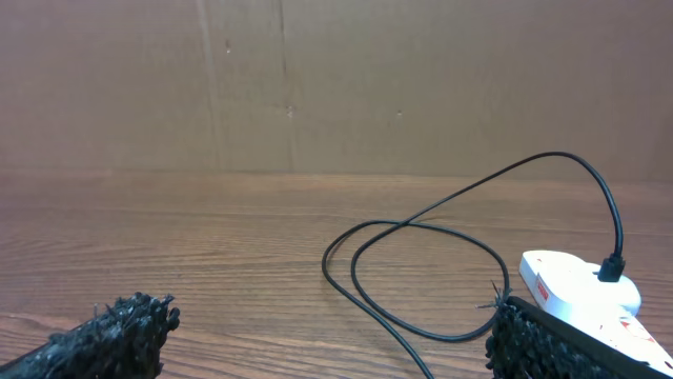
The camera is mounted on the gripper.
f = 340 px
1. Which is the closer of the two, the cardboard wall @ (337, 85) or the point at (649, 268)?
point at (649, 268)
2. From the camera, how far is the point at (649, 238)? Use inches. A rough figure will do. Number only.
17
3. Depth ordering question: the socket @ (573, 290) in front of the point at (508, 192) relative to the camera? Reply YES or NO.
YES.
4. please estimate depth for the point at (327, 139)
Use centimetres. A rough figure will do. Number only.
62
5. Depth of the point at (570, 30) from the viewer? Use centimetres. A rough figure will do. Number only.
50
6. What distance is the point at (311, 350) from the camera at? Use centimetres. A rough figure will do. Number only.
30
